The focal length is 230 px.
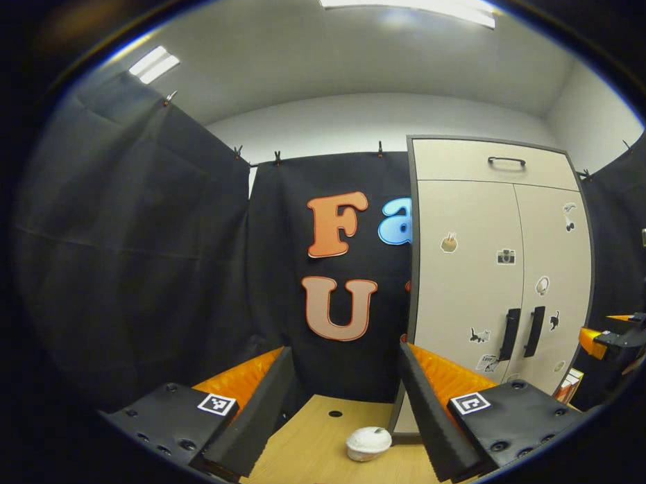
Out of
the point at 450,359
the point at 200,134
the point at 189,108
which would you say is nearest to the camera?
the point at 450,359

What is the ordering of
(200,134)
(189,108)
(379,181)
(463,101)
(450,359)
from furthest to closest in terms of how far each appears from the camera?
1. (189,108)
2. (463,101)
3. (379,181)
4. (200,134)
5. (450,359)

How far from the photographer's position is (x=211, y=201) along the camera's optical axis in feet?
2.907

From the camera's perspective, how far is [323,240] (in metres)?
1.065

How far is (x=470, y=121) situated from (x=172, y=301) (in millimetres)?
2579

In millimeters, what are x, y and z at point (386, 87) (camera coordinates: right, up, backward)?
(622, 1911, -1767)

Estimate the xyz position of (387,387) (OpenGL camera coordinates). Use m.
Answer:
(0.295, -0.806, -0.831)

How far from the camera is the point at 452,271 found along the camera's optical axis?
432 millimetres

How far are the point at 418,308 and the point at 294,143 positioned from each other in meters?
2.016

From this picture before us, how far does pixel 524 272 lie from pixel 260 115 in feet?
9.571

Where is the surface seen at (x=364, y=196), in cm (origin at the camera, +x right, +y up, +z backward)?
(20.0, 25.3, -104.7)

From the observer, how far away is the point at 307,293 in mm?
1038

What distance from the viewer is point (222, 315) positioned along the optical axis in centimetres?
82.6

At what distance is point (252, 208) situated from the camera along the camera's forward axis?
1157 mm

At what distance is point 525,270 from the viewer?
0.354m

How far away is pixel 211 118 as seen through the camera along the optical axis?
2452 millimetres

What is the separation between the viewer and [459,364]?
0.372 meters

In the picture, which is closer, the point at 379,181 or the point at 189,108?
the point at 379,181

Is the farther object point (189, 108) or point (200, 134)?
point (189, 108)

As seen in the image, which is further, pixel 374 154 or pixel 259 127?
pixel 259 127

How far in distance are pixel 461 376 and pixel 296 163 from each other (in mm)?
1302

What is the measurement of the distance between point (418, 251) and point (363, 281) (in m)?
0.519

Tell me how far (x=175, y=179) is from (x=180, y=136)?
0.216 m
